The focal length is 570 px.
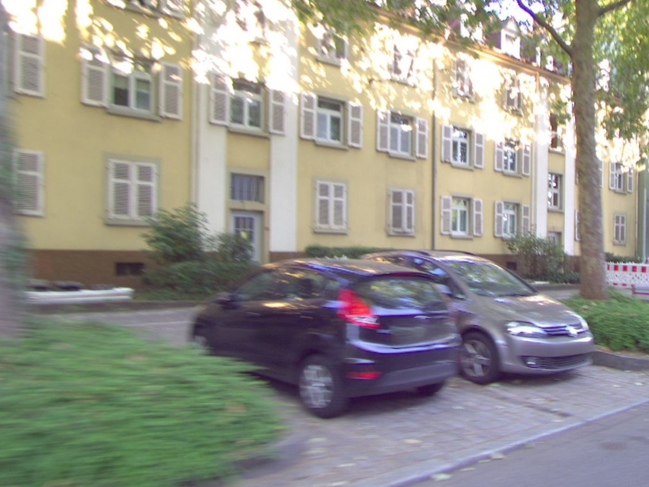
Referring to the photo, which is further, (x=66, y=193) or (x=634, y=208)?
(x=634, y=208)

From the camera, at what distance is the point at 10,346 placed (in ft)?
14.9

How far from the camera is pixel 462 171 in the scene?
24.3 meters

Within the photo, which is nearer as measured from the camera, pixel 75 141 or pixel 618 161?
pixel 75 141

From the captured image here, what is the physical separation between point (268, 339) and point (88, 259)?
38.0 ft

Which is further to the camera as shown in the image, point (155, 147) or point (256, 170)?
point (256, 170)

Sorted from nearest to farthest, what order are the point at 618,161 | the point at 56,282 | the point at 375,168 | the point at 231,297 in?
the point at 231,297, the point at 56,282, the point at 375,168, the point at 618,161

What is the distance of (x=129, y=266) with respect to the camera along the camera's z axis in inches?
666

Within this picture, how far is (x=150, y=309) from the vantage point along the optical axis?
12.9m

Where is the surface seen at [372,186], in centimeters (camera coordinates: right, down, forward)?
(181, -207, 2155)

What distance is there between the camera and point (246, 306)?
6.59 meters

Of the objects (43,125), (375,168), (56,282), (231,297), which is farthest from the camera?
(375,168)

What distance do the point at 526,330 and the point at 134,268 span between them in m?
13.0

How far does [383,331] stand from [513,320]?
232cm

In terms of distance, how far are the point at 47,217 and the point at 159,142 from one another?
358cm

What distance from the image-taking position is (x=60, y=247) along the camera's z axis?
52.1ft

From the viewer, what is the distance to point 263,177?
19064 millimetres

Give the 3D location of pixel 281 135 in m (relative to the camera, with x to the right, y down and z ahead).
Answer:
(-1.39, -3.44, 19.32)

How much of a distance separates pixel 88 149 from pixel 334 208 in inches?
318

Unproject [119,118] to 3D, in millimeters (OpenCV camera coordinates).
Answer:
(-5634, -3324, 16702)

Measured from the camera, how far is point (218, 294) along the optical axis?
700cm

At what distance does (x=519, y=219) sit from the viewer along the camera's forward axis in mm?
26617

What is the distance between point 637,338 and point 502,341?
291cm
